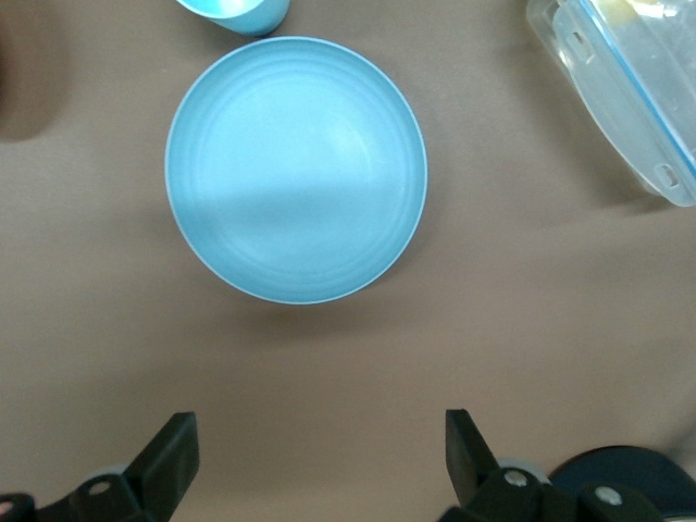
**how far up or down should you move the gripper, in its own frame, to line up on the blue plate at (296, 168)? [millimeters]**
115 millimeters up

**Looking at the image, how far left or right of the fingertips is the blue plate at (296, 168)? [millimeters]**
31 millimeters to the left

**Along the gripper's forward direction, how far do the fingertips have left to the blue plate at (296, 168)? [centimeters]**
19.0 centimeters

